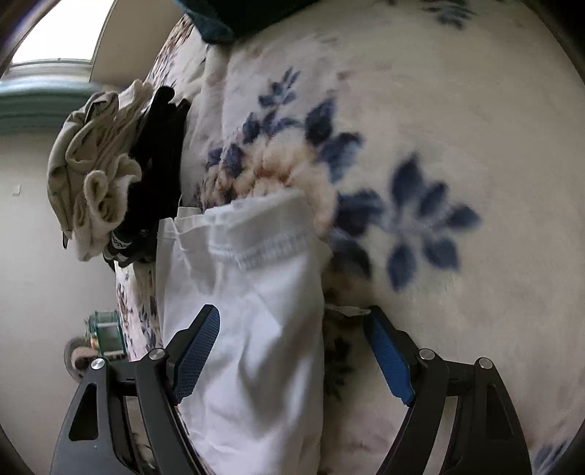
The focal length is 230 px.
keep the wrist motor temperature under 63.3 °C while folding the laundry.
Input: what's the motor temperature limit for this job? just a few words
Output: under 63.3 °C
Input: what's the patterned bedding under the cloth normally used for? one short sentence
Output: it's used to cover a bed.
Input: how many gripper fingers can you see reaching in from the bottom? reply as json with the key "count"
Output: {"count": 2}
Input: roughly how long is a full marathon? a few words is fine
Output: about 42.2 kilometres
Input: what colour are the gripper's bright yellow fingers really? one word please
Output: black
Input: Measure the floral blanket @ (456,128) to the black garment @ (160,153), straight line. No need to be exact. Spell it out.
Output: Three hundred six millimetres
